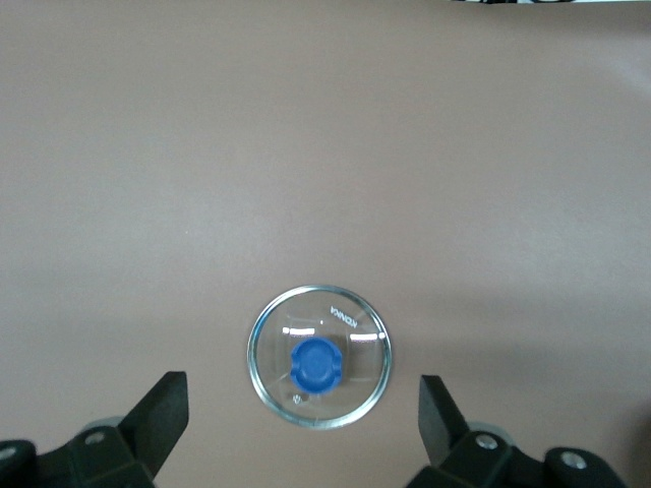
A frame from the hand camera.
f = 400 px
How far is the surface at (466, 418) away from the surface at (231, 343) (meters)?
Roughly 0.296 m in a straight line.
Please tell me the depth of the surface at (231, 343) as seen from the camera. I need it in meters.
Depth: 0.482 m.
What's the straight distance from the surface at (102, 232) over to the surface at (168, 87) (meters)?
roughly 0.202 m
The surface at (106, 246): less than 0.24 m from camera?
No.
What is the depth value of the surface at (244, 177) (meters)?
0.489 m or so.
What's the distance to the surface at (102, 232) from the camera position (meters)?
Its depth is about 0.495 m.
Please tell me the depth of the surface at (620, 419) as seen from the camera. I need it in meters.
Depth: 0.457 m.
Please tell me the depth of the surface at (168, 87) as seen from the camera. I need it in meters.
Looks like 0.498 m.
